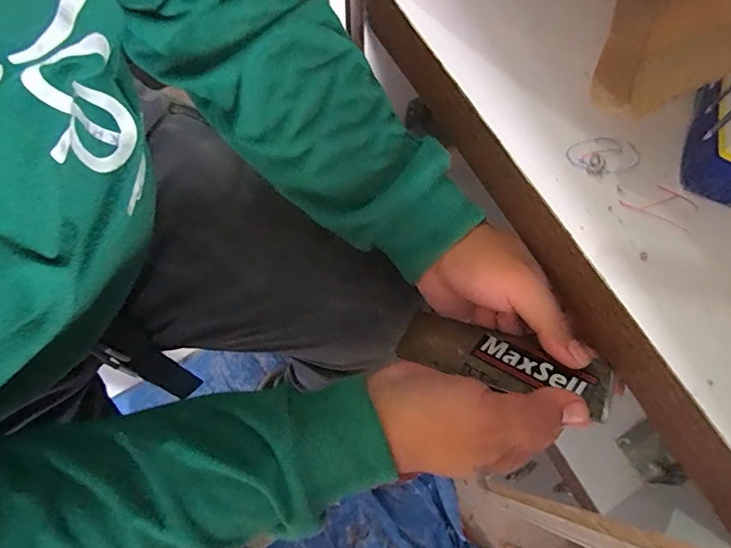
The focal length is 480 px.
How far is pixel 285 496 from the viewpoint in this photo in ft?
0.79

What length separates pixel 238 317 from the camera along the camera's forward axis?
438mm

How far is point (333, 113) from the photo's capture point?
309 mm

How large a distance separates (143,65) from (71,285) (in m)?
0.17

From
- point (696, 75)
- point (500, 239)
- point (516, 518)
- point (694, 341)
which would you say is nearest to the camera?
point (696, 75)

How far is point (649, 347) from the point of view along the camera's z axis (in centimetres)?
24.1

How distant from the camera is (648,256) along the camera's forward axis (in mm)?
255

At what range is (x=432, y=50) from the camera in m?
0.30

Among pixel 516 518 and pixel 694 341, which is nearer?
pixel 694 341

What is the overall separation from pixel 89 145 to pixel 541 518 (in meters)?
0.62

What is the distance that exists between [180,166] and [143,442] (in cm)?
24.1

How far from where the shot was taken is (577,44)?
1.000 feet

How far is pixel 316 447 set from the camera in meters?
0.25

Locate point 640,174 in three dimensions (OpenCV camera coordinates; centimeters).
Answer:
(16.1, -5.8, 27.2)

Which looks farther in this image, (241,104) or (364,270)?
(364,270)

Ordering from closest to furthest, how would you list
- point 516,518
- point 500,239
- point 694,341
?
point 694,341 → point 500,239 → point 516,518

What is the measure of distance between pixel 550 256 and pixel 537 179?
0.05m

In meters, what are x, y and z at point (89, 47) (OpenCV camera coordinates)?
(-0.132, -0.108, 0.235)

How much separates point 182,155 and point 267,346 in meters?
0.19

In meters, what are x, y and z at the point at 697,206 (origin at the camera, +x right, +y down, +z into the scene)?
(0.190, -0.039, 0.265)

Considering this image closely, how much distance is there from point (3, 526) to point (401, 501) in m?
0.73

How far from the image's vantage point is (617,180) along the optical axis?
0.883 ft

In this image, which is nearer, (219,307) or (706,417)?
(706,417)
